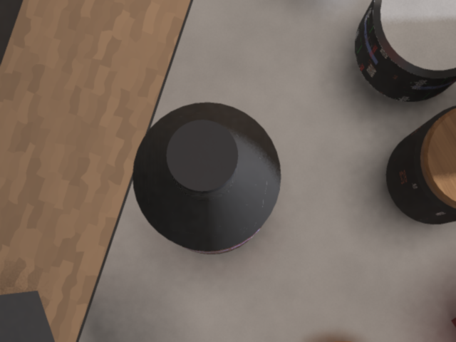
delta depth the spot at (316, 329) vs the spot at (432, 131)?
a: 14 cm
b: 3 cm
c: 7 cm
a
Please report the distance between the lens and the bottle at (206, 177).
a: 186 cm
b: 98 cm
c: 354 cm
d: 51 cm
d
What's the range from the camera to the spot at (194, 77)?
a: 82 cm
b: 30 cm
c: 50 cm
a
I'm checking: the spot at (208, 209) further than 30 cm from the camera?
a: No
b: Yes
b
